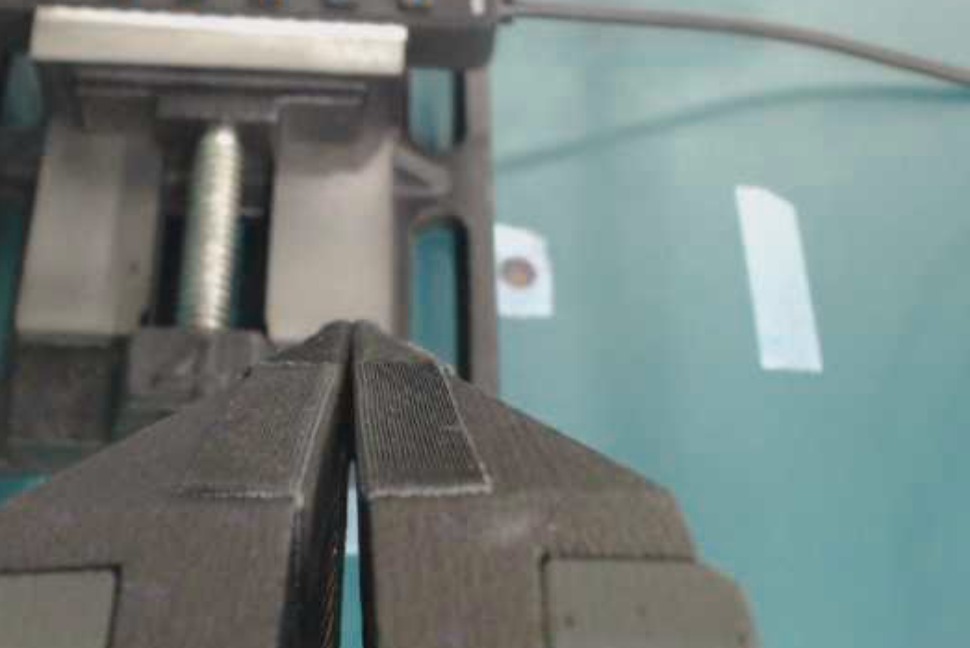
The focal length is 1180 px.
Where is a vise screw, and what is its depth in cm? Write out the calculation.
Position in the image: (214, 231)
Endpoints: (187, 224), (237, 229)
Span in the image = sqrt((237 - 187)^2 + (229 - 224)^2) = 50 px
Actual span ≈ 1.2 cm
Distance from the camera = focal length * actual span / span in the image = 1180 * 1.2 / 50 = 28.3 cm
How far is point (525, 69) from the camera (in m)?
0.377
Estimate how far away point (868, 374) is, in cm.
33.5
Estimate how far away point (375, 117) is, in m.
0.325
